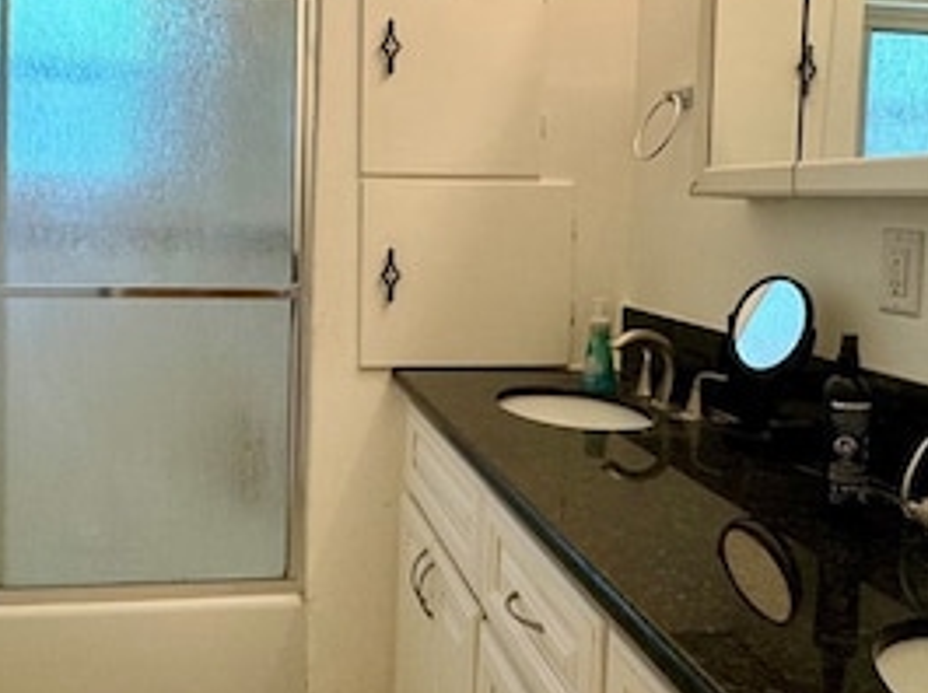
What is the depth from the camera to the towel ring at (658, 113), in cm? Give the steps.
Edges: (684, 85), (641, 161)
Physical span across the line of sight ≈ 19.8 cm
Apparent span = sqrt((684 - 641)^2 + (161 - 85)^2) = 87 px
Focal length ≈ 900 px
Depth = focal length * physical span / apparent span = 900 * 19.8 / 87 = 204.8 cm
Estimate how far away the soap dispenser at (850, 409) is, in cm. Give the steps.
Edges: (845, 334), (851, 504)
Physical span across the line of sight ≈ 23.8 cm
Apparent span = sqrt((851 - 845)^2 + (504 - 334)^2) = 170 px
Depth = focal length * physical span / apparent span = 900 * 23.8 / 170 = 126.0 cm
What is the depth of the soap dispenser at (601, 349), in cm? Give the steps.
Edges: (599, 302), (598, 394)
Physical span across the line of sight ≈ 20.3 cm
Apparent span = sqrt((599 - 598)^2 + (394 - 302)^2) = 92 px
Depth = focal length * physical span / apparent span = 900 * 20.3 / 92 = 198.6 cm
